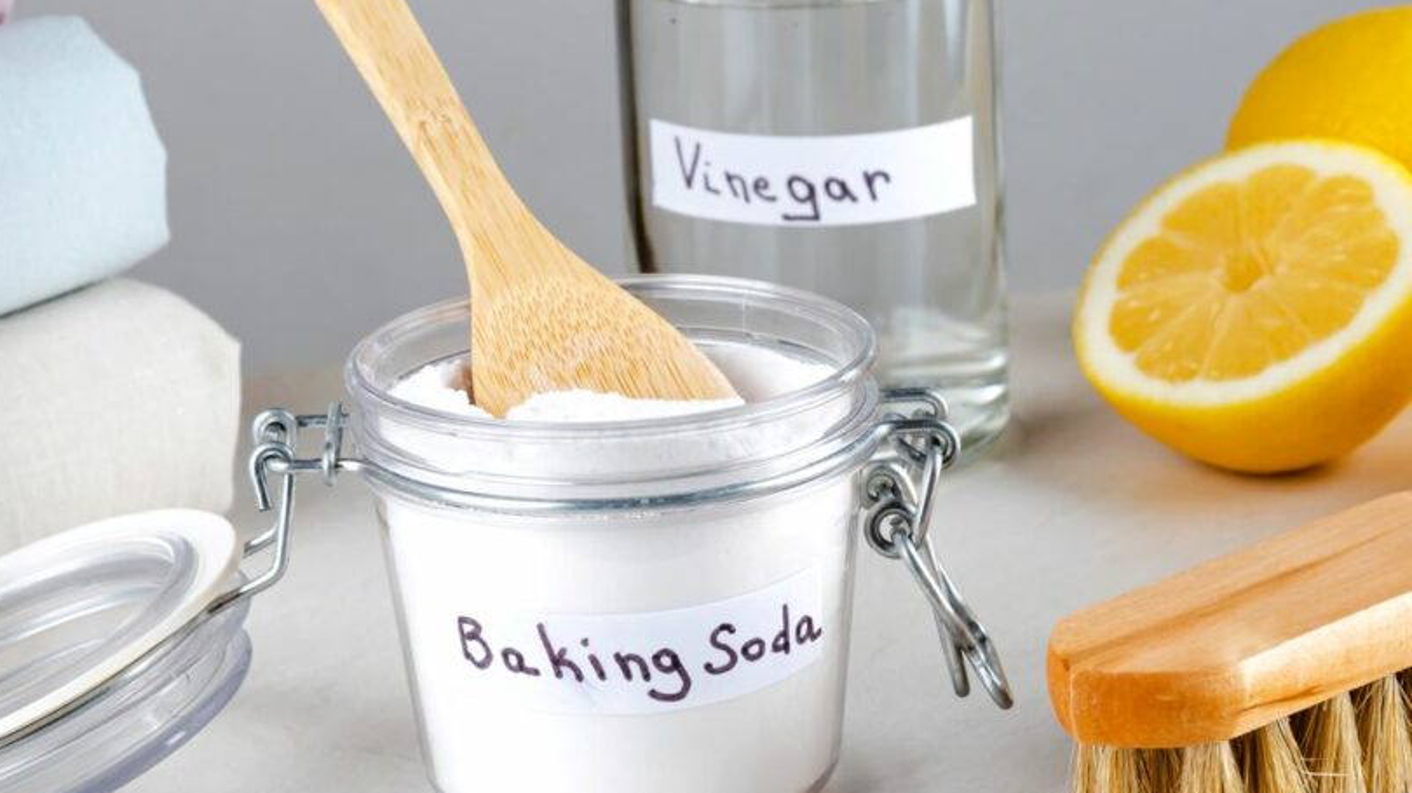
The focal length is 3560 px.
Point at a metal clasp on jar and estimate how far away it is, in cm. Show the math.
Position in the image: (907, 530)
Opposite edges: (889, 391), (968, 694)
Size in the image = sqrt((968 - 889)^2 + (694 - 391)^2) = 313 px
Real size ≈ 5.4 cm
Depth = focal length * real size / size in the image = 3560 * 5.4 / 313 = 61.4 cm
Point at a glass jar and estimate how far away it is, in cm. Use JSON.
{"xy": [508, 617], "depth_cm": 58.9}
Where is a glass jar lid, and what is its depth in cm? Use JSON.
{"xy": [11, 692], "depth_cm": 60.4}
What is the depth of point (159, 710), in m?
0.618
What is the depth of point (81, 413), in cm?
72.3
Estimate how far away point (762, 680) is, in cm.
59.5
